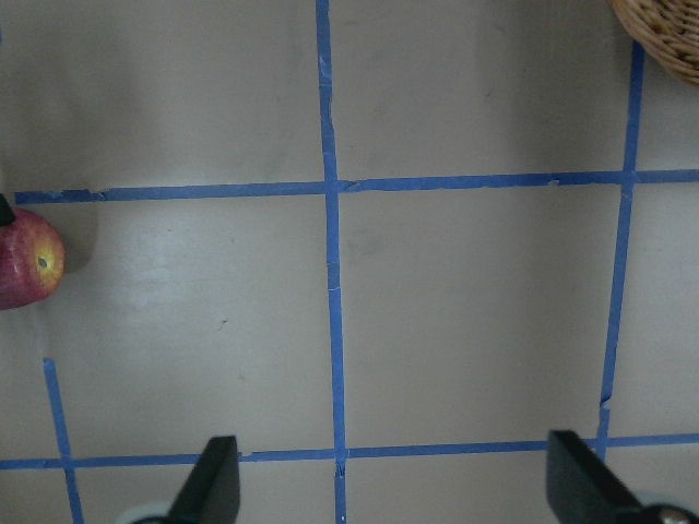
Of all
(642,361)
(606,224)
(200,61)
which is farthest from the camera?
(642,361)

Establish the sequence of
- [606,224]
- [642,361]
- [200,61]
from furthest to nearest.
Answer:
[642,361] > [606,224] > [200,61]

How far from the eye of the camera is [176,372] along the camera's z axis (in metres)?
0.432

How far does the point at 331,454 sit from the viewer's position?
0.454 meters

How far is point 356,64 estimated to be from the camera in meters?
0.376

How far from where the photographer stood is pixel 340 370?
0.435m

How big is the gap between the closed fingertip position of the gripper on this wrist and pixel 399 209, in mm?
263

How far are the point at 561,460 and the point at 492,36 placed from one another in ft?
1.072

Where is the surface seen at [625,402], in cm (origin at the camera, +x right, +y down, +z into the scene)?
(23.9, 12.8, 44.8)

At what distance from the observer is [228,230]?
40.4cm

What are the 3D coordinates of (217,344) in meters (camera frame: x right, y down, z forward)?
(-0.117, 0.073, 0.427)

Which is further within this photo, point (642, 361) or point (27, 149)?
point (642, 361)

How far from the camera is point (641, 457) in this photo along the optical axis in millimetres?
462

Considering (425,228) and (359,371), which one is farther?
(359,371)

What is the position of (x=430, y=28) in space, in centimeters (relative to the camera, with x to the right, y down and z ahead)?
(5.5, -16.9, 37.1)

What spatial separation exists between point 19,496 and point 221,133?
38.2cm

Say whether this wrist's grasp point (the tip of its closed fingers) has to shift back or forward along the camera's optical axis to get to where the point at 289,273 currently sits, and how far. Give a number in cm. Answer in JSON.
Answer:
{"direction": "forward", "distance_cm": 25.4}

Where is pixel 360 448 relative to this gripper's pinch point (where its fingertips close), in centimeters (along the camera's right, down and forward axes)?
(-0.6, 11.0, 29.4)

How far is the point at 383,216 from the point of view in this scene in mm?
404

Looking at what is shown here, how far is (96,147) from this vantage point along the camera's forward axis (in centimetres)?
38.7

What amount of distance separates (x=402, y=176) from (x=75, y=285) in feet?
0.919

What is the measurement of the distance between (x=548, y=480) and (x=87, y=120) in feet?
1.279

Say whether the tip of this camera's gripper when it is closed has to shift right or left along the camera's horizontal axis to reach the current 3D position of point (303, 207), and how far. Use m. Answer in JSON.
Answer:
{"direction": "left", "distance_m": 0.053}

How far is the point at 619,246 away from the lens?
0.414 meters

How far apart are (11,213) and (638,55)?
1.533ft

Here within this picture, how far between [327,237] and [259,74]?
5.24 inches

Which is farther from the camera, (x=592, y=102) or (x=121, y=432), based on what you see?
(x=121, y=432)
